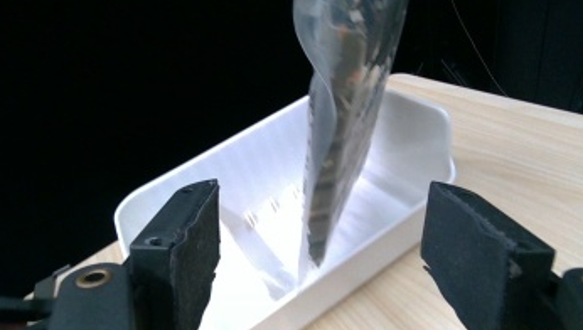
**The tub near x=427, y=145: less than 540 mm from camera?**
Yes.

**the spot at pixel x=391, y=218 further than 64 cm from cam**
No.

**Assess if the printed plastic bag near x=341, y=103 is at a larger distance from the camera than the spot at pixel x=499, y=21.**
No.

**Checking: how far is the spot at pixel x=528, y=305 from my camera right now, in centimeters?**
It's about 6.8 cm away.

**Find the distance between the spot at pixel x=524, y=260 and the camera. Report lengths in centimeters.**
I'd estimate 6.5 cm.

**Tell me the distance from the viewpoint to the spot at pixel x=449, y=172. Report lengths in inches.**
Close to 10.6 in.

